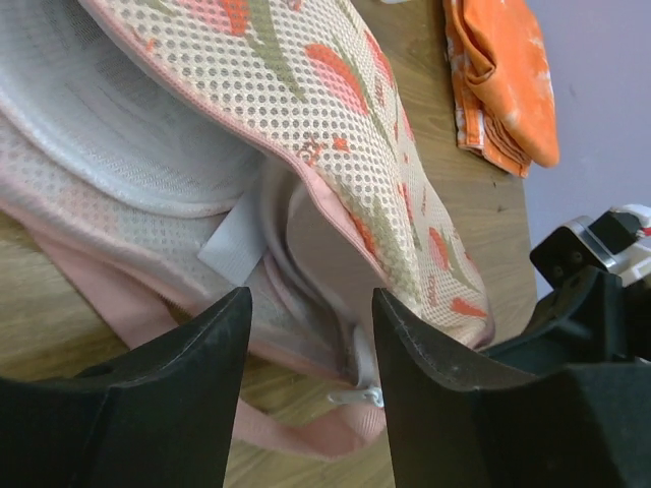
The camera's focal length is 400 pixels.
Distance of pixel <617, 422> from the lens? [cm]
3.1 centimeters, roughly.
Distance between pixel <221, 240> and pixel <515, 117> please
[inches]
About 14.2 inches.
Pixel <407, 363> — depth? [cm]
The depth is 8.9 centimeters.
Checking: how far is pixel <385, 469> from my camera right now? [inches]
Somewhere near 10.2 inches.
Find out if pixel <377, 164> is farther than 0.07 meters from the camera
Yes.
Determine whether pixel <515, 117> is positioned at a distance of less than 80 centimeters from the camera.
Yes.
